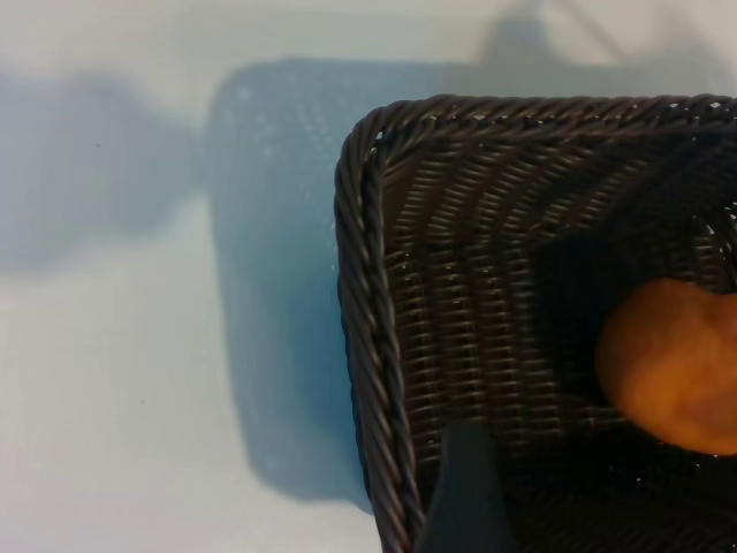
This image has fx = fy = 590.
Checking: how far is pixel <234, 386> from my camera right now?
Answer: About 276 millimeters.
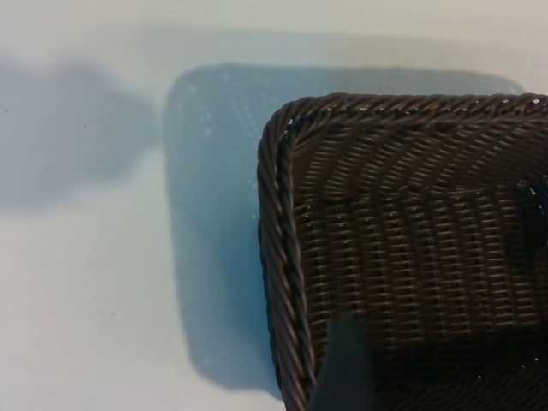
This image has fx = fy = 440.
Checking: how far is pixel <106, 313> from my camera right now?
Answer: About 265 millimeters.
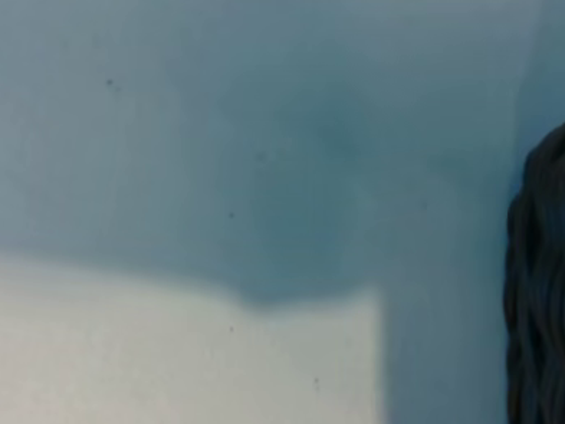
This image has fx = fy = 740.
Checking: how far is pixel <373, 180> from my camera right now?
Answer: About 169 millimeters.
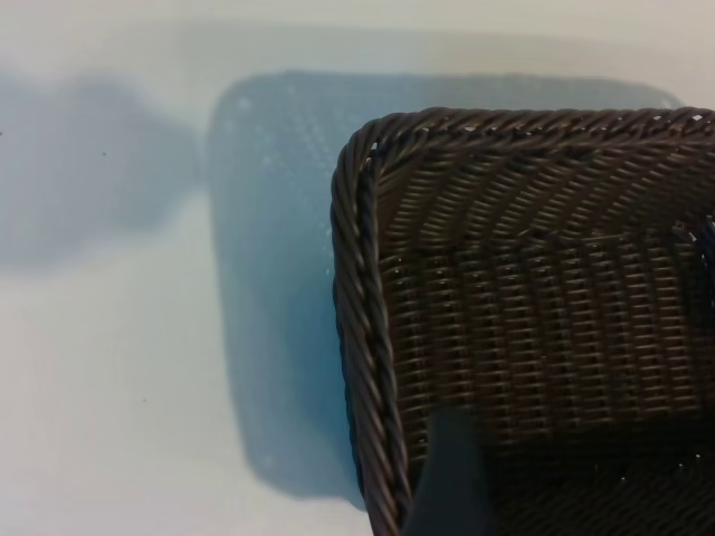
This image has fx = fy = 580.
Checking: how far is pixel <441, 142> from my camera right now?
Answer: About 230 millimeters.
